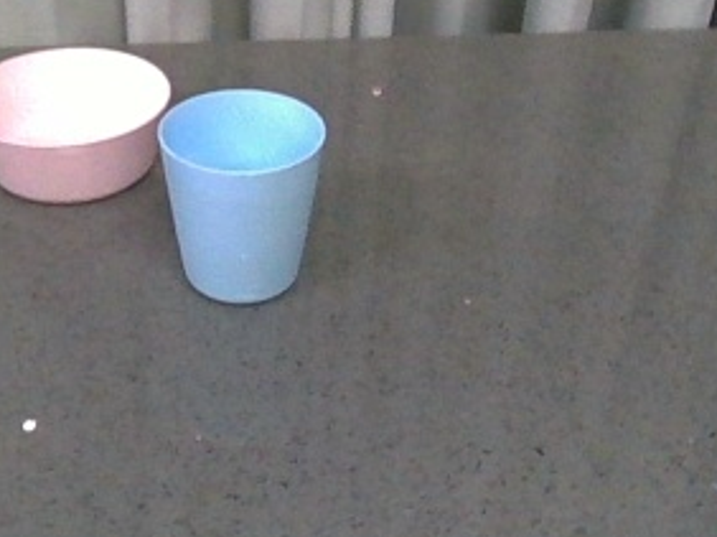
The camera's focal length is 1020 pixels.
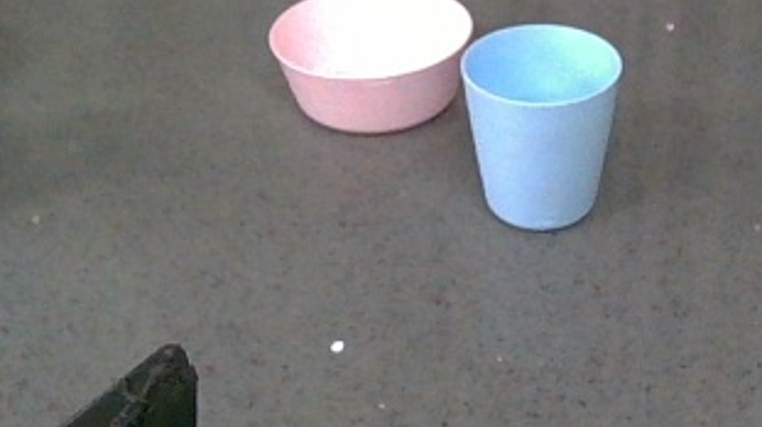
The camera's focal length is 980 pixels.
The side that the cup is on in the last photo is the right.
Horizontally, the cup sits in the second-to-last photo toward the left.
